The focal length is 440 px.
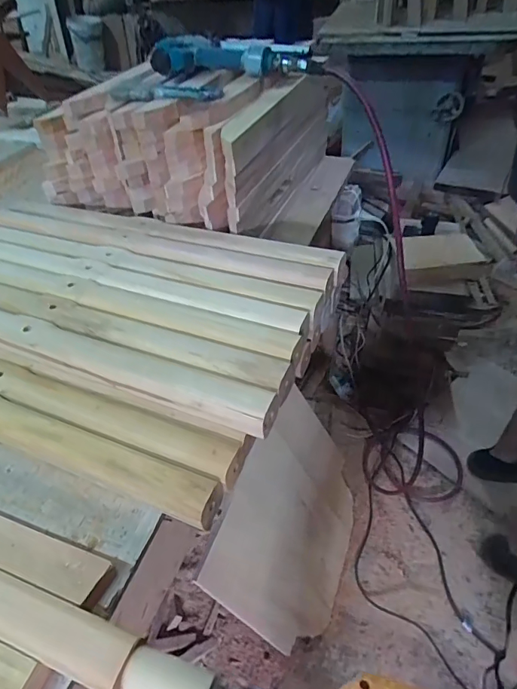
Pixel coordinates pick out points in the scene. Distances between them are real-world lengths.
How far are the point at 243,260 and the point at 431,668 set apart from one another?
0.991 m

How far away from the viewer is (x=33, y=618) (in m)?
0.388

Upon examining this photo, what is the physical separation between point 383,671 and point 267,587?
1.204 ft

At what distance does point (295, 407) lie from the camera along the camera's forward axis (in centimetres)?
104.3

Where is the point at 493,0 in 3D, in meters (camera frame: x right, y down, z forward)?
(0.814, -1.193, 1.520)

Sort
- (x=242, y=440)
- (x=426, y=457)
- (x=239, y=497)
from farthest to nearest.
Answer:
(x=426, y=457) > (x=239, y=497) > (x=242, y=440)

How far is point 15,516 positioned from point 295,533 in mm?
650

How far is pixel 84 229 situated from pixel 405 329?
0.974m

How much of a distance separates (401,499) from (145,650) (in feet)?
3.331

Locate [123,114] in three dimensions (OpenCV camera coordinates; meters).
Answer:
(-0.225, -0.383, 0.730)

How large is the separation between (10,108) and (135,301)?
224.7 cm

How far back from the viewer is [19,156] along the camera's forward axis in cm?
126.6

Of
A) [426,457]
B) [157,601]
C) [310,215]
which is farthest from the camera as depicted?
[426,457]

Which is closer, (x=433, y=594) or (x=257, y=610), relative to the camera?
(x=257, y=610)

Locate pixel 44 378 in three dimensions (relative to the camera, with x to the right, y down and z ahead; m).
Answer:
(-0.287, 0.046, 0.589)

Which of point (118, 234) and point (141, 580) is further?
point (118, 234)

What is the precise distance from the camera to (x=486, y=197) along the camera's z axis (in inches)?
76.57

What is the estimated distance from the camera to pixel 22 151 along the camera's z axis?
4.207ft

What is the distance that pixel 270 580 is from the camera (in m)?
0.902

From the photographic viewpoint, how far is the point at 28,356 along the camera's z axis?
594 mm

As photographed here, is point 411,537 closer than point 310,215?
No

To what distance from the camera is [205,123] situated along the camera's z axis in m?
0.697

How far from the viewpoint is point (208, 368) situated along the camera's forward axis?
1.715 feet
